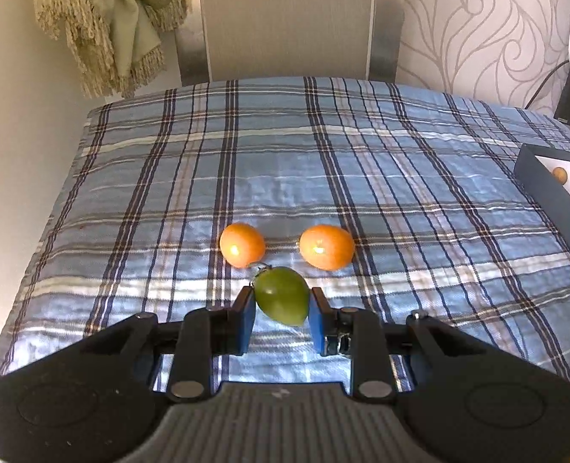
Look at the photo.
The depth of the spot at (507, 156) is 35.3 cm.
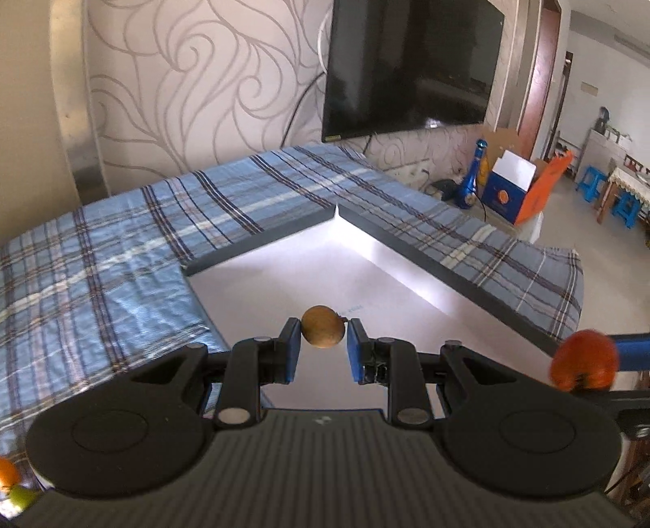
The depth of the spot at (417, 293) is 27.3 cm.
